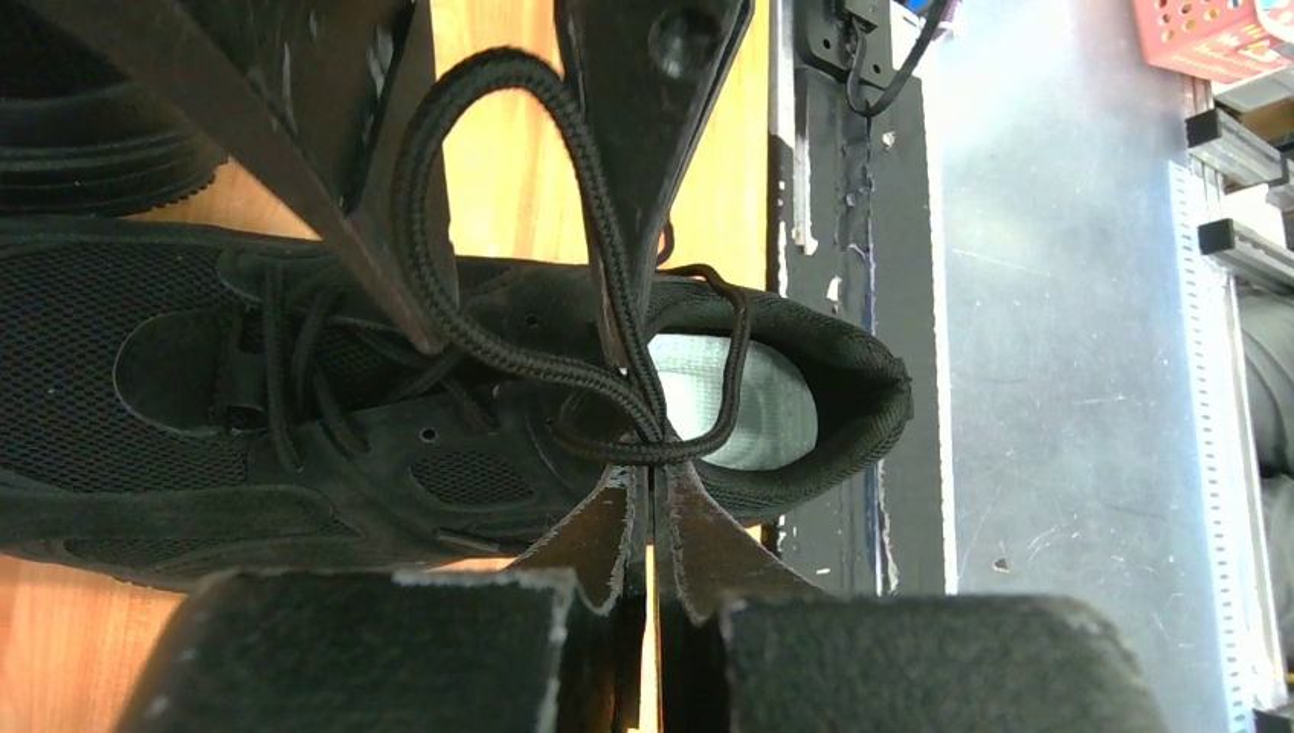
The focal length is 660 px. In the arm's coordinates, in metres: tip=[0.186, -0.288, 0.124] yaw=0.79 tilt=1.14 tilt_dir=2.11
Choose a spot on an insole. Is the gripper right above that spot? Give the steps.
Insole: at (774, 435)
Going straight down, the gripper lands at: (508, 467)
Offset right in the image ≈ 0.083 m
Offset up in the image ≈ 0.012 m
Image right, in the arm's axes = (cos(yaw), sin(yaw)) = (cos(0.79), sin(0.79)) = (0.704, 0.710)
Image up, in the arm's axes = (-sin(yaw), cos(yaw)) = (-0.710, 0.704)
Move = offset right · image right + offset up · image up = 0.083 · (0.704, 0.710) + 0.012 · (-0.710, 0.704) = (0.050, 0.067) m
Target = tip + move = (0.186, -0.288) + (0.050, 0.067) = (0.236, -0.221) m
Length of the move = √(0.050² + 0.067²) = 0.084 m
Lined up (within 0.02 m)? 0.084 ≥ 0.02, so no
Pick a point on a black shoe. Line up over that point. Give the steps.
Black shoe: at (106, 156)
Going straight down, the gripper lands at: (508, 467)
Offset right in the image ≈ -0.121 m
Offset up in the image ≈ 0.071 m
Image right, in the arm's axes = (cos(yaw), sin(yaw)) = (cos(0.79), sin(0.79)) = (0.704, 0.710)
Image up, in the arm's axes = (-sin(yaw), cos(yaw)) = (-0.710, 0.704)
Move = offset right · image right + offset up · image up = -0.121 · (0.704, 0.710) + 0.071 · (-0.710, 0.704) = (-0.136, -0.036) m
Target = tip + move = (0.186, -0.288) + (-0.136, -0.036) = (0.050, -0.324) m
Length of the move = √((-0.136)² + (-0.036)²) = 0.141 m
Lined up already (within 0.02 m)? 0.141 ≥ 0.02, so no
